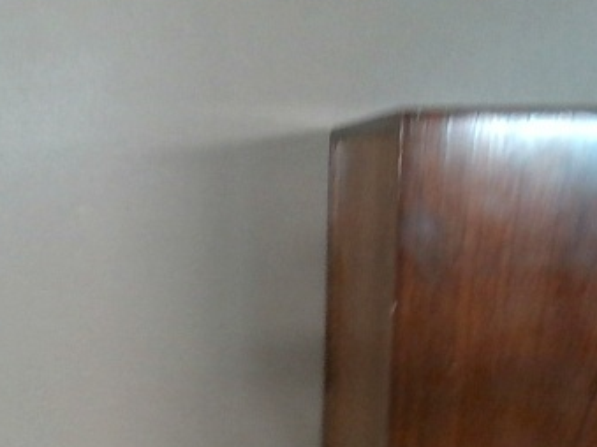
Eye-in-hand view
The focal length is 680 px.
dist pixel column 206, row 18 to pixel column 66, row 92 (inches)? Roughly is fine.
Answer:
roughly 5 in
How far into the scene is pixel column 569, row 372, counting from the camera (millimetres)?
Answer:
The camera is 432 mm from pixel column 569, row 372.
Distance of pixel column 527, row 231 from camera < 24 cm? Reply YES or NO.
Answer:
NO
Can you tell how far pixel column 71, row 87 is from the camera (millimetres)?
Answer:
Maybe 580 mm.
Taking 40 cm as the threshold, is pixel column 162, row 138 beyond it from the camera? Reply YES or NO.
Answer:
YES
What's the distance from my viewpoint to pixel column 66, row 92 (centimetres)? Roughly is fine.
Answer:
Around 58 cm.
